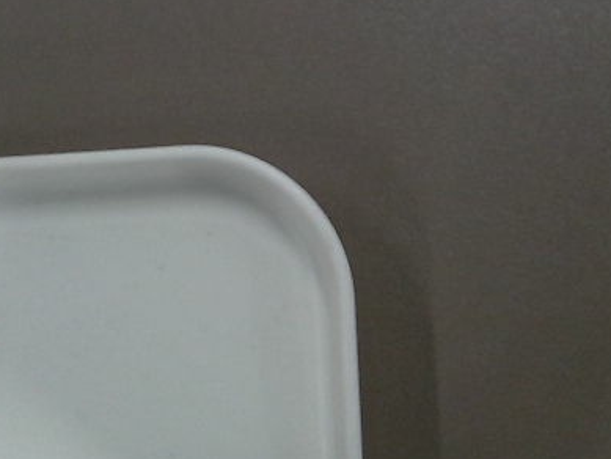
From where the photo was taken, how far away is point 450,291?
0.537ft

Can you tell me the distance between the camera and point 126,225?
6.58 inches

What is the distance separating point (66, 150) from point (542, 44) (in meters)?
0.112

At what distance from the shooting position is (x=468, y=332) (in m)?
0.164

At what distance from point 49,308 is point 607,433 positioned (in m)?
0.128

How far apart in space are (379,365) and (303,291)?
24 millimetres

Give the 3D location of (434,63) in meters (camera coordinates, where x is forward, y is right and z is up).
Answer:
(0.162, 0.029, 0.037)

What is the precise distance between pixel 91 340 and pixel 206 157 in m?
0.050

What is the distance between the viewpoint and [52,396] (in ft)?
0.553

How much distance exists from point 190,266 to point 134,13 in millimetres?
61

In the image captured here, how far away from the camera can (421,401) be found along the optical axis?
165 mm

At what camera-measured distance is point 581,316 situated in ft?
0.531

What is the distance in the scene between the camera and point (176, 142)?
16.8cm

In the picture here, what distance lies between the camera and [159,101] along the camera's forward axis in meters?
0.168

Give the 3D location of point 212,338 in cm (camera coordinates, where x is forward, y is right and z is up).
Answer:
(16.6, -2.1, -2.5)

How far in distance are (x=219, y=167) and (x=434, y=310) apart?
0.190 feet

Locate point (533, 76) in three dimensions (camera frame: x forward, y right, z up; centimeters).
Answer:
(16.0, 5.0, 3.4)

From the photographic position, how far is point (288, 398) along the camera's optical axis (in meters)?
0.166
